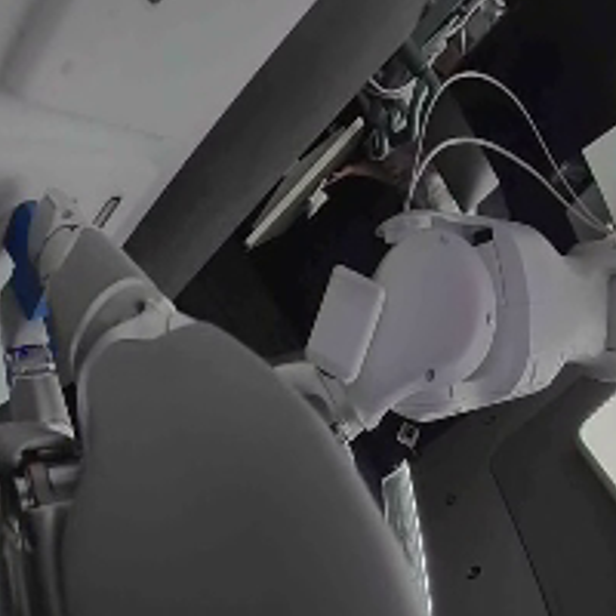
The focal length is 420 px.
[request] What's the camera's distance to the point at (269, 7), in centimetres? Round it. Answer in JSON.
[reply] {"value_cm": 17}
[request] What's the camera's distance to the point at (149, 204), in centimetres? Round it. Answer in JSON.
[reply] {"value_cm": 24}
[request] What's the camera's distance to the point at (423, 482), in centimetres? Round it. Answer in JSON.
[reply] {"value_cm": 315}
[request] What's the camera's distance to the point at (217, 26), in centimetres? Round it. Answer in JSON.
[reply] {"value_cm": 14}
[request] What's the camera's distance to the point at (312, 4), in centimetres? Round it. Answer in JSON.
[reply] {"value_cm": 21}
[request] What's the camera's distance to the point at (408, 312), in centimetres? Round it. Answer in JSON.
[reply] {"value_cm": 24}
